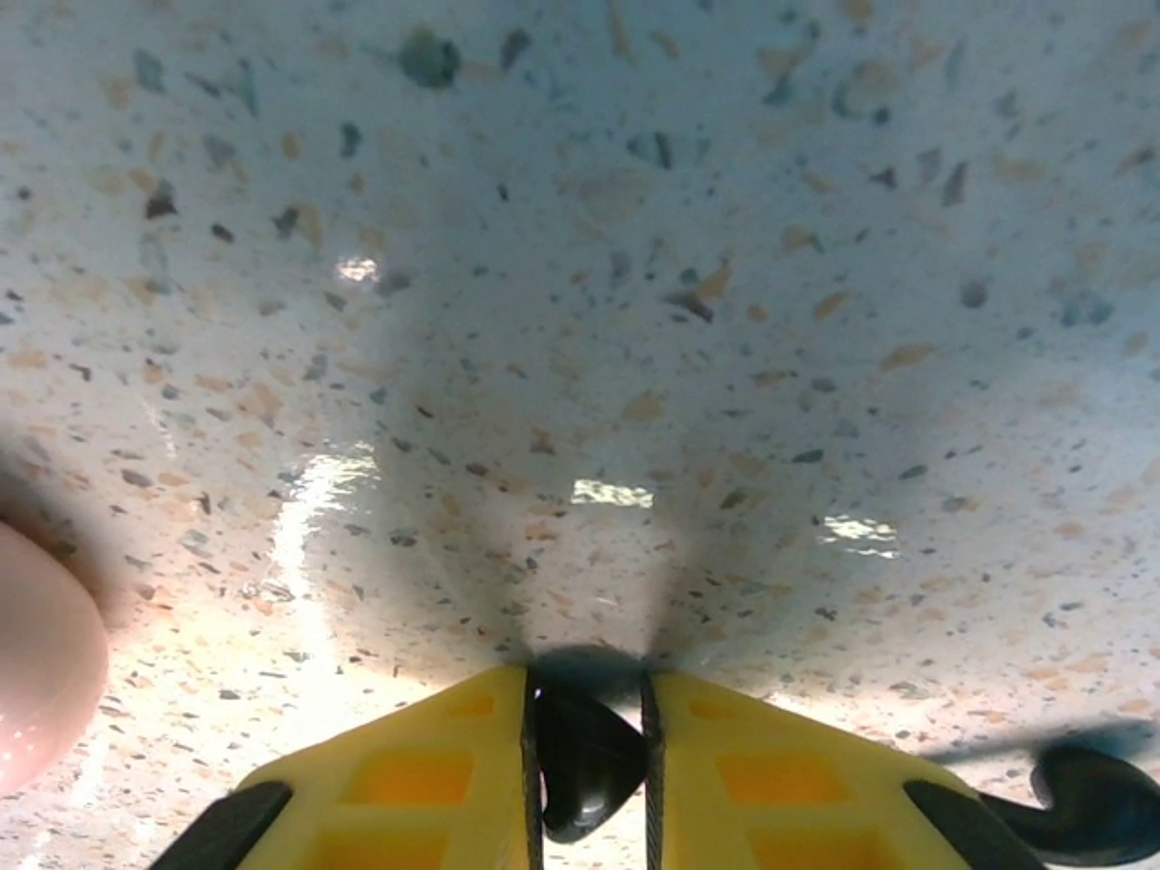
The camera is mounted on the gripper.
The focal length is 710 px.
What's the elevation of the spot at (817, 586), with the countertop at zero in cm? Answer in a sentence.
Relative to the countertop, the height of the spot at (817, 586) is 0.0 centimeters.
